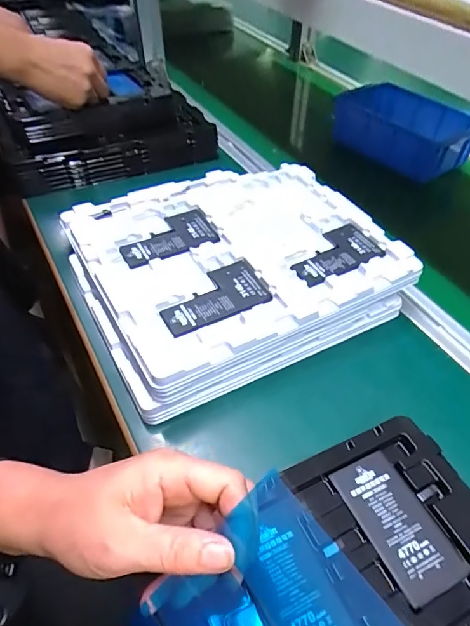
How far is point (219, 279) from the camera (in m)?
0.409
